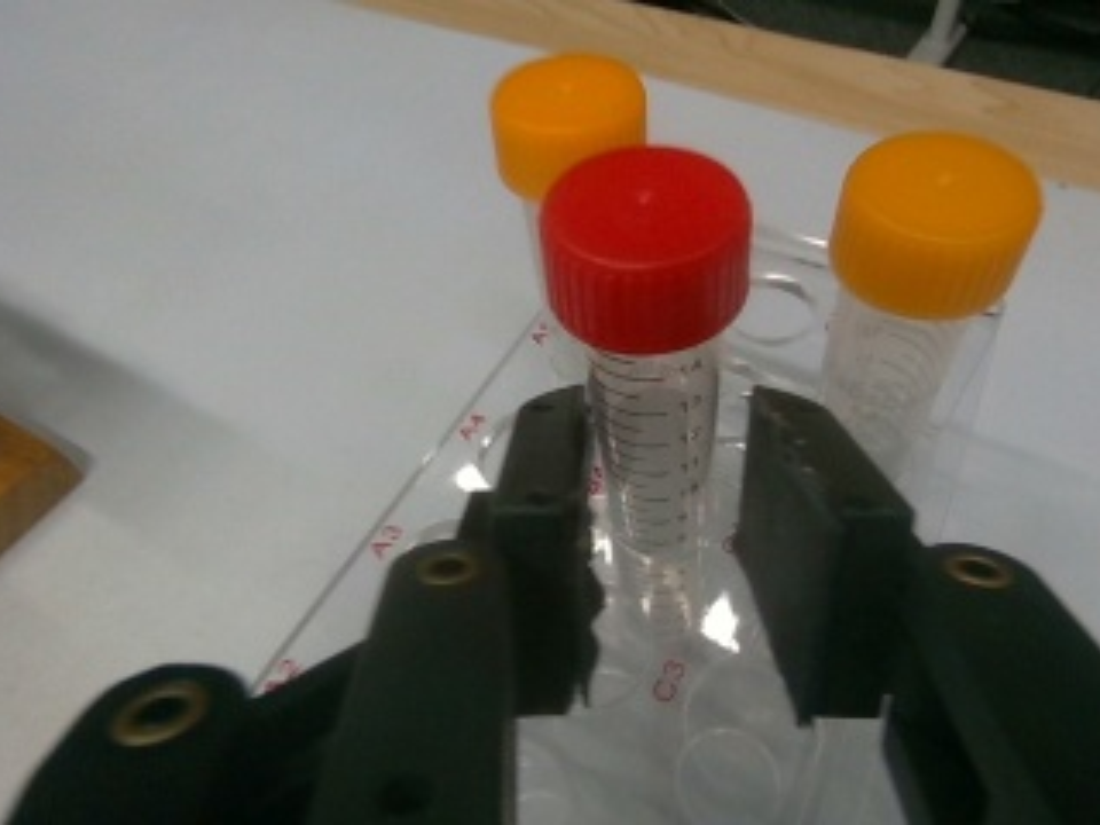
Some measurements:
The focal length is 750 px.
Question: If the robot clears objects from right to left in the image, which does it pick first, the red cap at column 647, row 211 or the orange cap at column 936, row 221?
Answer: The orange cap.

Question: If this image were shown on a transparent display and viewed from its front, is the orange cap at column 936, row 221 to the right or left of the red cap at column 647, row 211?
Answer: Right.

